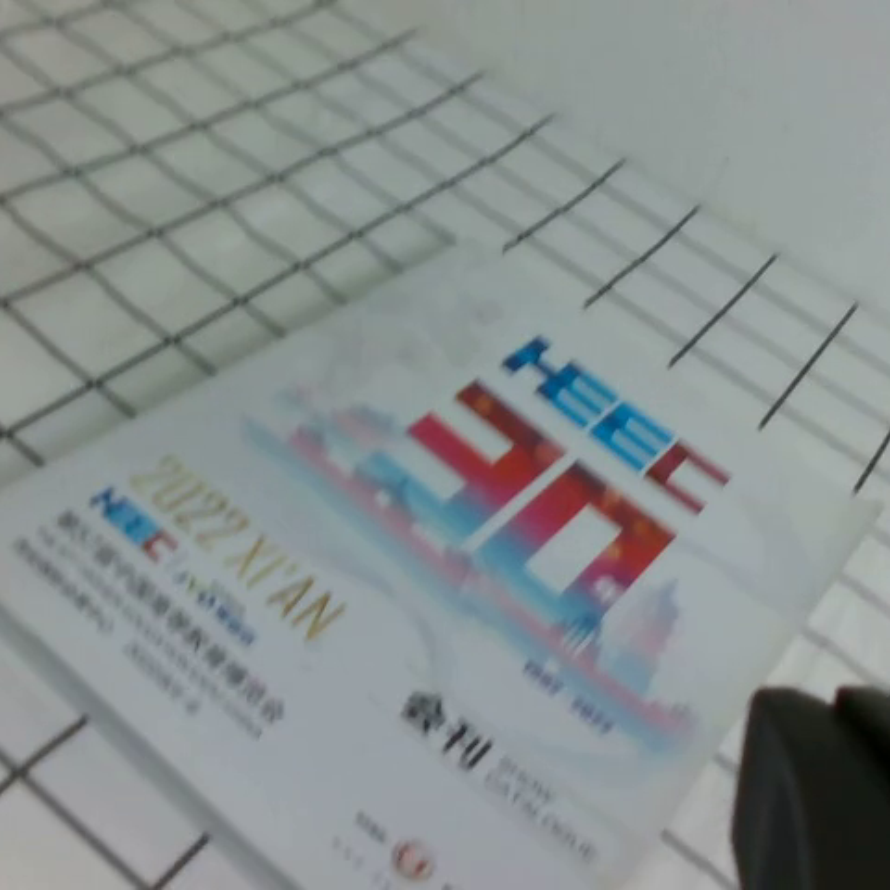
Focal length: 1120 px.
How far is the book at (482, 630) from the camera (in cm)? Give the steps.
Real span: about 21.3 cm
Edge pixels: (168, 405), (692, 781)
Span in pixels = sqrt((692 - 168)^2 + (781 - 405)^2) = 645 px
Depth = focal length * real span / span in pixels = 1120 * 21.3 / 645 = 37.0 cm
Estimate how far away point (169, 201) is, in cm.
47.9
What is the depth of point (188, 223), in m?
0.474
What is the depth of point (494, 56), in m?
0.640
